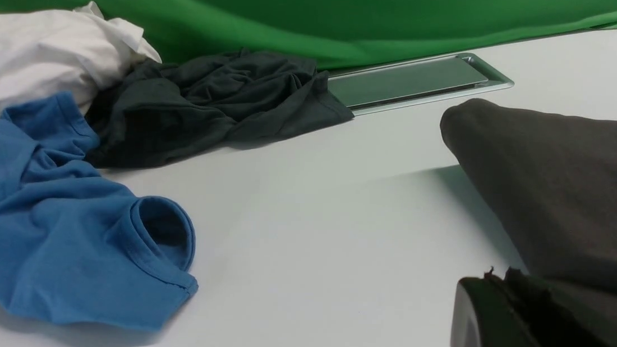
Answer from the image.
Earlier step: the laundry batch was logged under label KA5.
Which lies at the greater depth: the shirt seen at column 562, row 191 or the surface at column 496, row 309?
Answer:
The shirt seen at column 562, row 191
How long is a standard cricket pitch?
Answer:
A cricket pitch is about 20 metres, or 22 yards, long between the wickets.
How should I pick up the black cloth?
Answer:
Pinch a raised fold and lift it slowly so it doesn't drag the other fabric along.
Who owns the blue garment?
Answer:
Can't tell from the photo.
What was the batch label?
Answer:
KA5
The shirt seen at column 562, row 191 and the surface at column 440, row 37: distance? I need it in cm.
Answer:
37.5 cm
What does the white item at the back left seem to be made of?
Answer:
It seems to be made of soft fabric.
